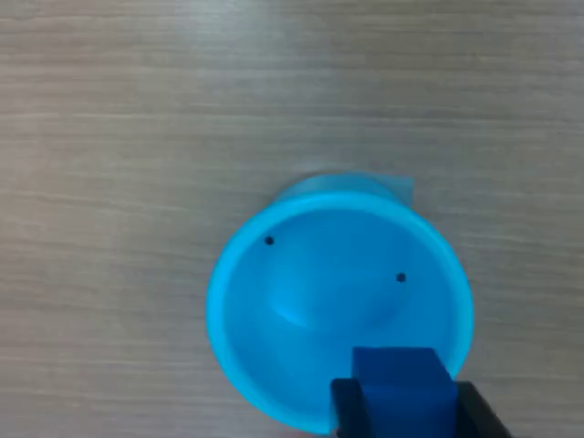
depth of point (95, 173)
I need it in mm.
275 mm
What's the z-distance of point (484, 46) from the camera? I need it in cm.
24.7 cm
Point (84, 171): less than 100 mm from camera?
No
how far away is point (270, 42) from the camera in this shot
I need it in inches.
9.9 in
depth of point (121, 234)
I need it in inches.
11.2 in
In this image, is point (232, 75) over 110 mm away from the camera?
Yes
